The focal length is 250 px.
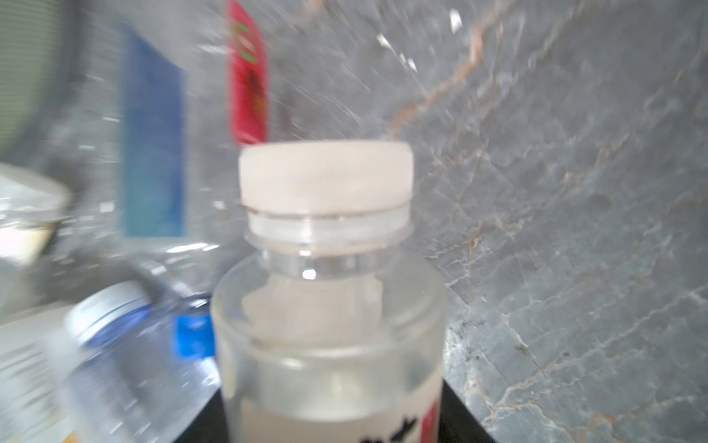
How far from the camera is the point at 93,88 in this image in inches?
7.25

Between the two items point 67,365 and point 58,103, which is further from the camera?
point 58,103

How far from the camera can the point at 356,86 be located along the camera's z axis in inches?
6.56

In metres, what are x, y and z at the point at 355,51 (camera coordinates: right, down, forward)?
(0.012, -0.108, 0.168)

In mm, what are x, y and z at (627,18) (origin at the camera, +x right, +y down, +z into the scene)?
(178, -117, 153)

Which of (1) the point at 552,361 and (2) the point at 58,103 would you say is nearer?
(1) the point at 552,361

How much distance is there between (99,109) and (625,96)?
1.161 feet

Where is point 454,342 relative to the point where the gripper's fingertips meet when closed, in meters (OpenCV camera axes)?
(0.074, 0.020, 0.060)

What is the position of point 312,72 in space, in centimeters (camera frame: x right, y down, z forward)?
(-1.8, -9.6, 17.0)

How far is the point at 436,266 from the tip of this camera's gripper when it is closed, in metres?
0.09

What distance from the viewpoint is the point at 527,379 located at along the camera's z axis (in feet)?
0.49

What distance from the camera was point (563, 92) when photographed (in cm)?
15.5

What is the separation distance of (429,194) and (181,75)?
19.0cm

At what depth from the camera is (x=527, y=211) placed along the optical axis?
0.15m

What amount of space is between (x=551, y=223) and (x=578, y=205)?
0.062 feet

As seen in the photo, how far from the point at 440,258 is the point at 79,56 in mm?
296

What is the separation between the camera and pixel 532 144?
155 millimetres

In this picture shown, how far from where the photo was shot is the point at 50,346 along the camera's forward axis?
12.9cm

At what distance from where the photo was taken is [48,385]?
12.3 cm

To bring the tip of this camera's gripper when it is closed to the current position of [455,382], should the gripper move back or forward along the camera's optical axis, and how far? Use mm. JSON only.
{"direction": "forward", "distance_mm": 59}

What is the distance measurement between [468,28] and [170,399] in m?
0.27

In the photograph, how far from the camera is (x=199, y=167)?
0.17 m

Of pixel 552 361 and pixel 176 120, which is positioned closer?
pixel 552 361

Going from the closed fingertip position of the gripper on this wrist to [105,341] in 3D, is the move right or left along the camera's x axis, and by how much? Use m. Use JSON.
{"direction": "left", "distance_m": 0.122}

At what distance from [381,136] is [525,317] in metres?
0.14
